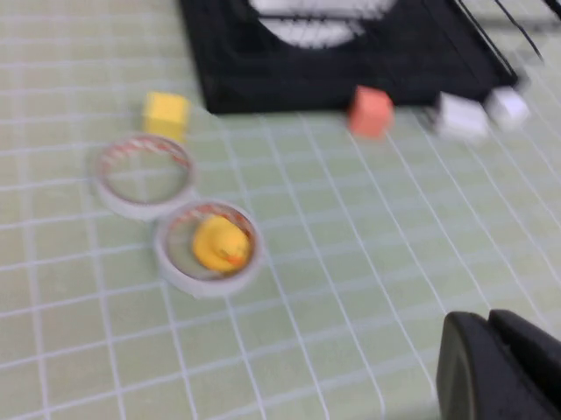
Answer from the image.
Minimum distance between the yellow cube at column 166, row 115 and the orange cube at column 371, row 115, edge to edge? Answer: Approximately 177 mm
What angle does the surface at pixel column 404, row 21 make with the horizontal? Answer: Approximately 1 degree
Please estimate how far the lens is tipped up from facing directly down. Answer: Approximately 39 degrees
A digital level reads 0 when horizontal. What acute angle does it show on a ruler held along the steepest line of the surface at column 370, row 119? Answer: Approximately 88 degrees
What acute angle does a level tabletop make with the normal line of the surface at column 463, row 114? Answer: Approximately 89 degrees
